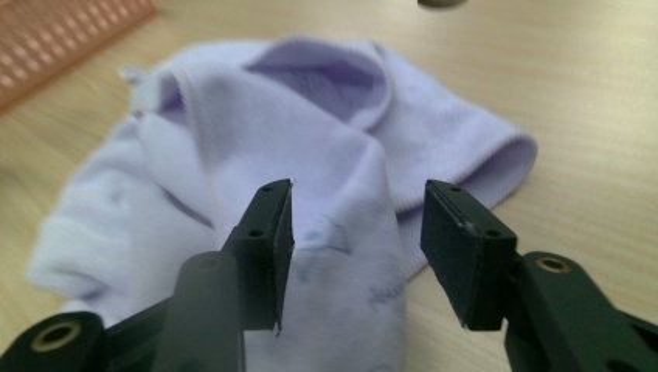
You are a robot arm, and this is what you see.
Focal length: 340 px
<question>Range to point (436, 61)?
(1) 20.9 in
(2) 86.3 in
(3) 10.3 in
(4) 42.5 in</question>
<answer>(3) 10.3 in</answer>
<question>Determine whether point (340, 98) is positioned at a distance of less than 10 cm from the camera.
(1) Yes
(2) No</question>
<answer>(2) No</answer>
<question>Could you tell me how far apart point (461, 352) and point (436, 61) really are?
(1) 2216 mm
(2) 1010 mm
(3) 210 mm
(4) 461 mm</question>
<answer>(3) 210 mm</answer>
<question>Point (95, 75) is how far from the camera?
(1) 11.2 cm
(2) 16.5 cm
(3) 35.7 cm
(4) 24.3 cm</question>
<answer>(3) 35.7 cm</answer>
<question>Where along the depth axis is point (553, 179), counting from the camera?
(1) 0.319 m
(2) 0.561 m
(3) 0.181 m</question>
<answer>(3) 0.181 m</answer>
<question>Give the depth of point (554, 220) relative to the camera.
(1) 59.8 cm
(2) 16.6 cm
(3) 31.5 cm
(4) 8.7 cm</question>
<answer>(2) 16.6 cm</answer>
